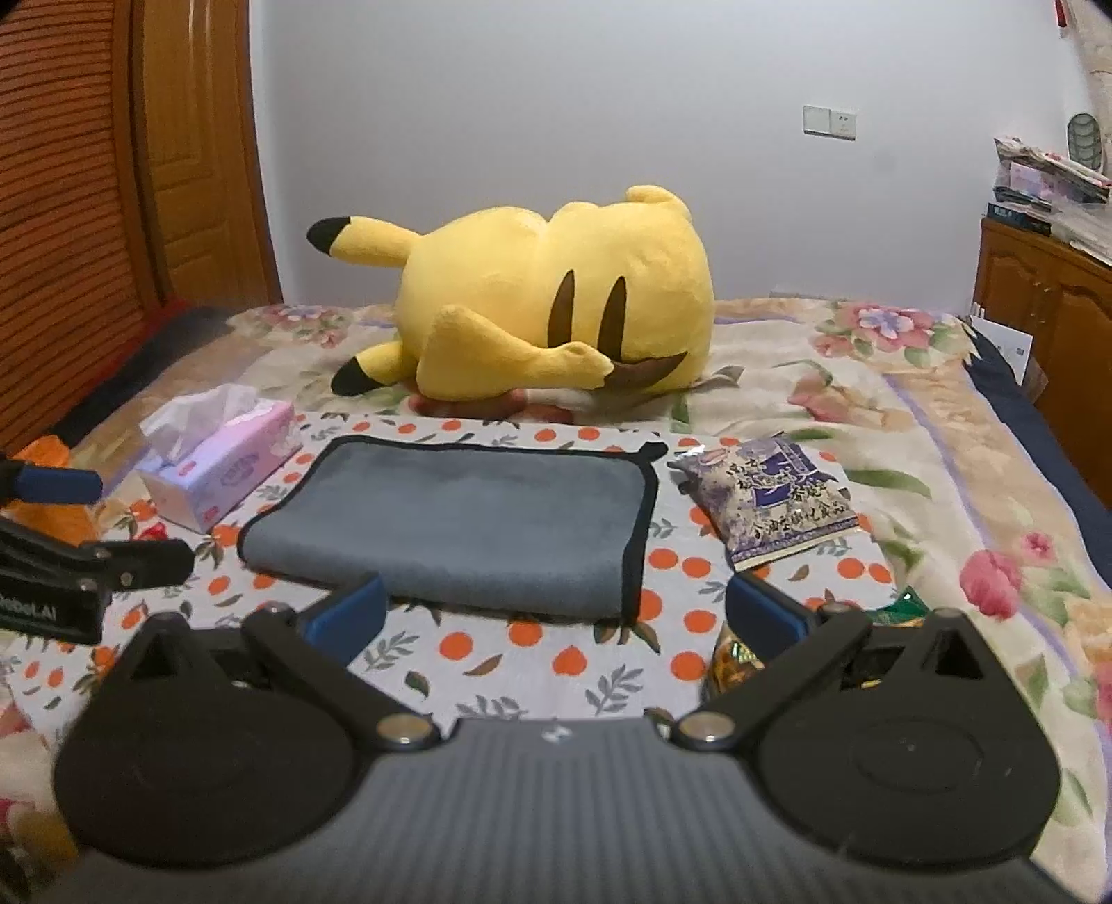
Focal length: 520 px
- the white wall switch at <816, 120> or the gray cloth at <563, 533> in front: The gray cloth
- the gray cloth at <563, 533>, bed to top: 3.0 cm
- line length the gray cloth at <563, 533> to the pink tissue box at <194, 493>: 31.5 cm
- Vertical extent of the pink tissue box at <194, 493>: 5.4 cm
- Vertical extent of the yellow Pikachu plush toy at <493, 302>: 19.7 cm
